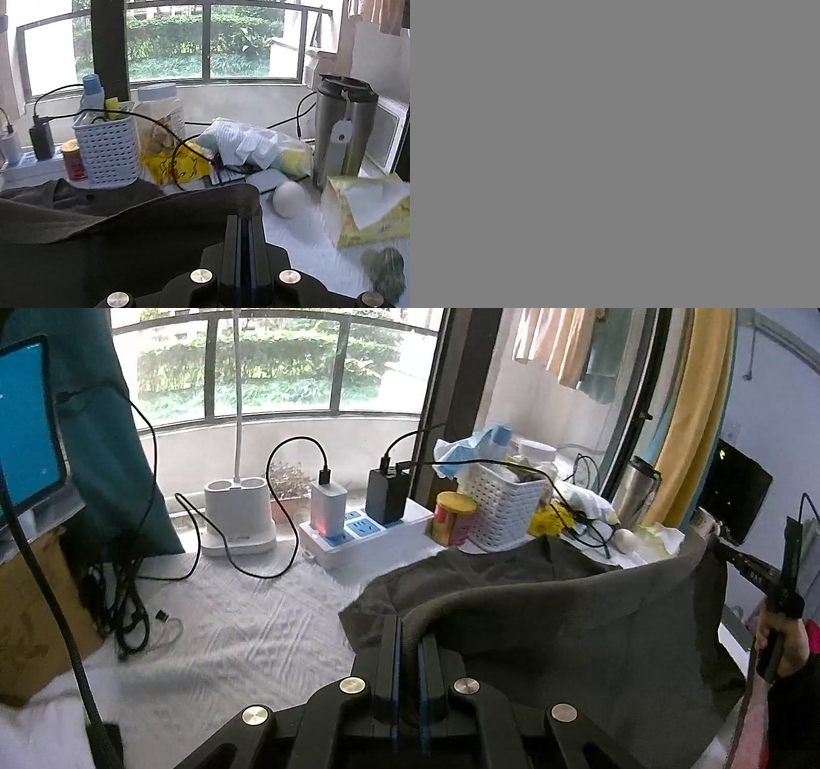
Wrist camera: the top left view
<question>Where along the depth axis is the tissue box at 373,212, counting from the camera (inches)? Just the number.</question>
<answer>10</answer>
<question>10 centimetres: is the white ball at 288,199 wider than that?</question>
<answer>No.</answer>
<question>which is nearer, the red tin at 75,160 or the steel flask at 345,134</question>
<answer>steel flask</answer>
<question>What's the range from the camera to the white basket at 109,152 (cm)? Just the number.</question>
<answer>36</answer>
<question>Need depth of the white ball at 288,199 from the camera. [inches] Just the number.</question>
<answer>13</answer>
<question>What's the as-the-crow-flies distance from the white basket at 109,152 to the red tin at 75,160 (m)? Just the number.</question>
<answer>0.09</answer>
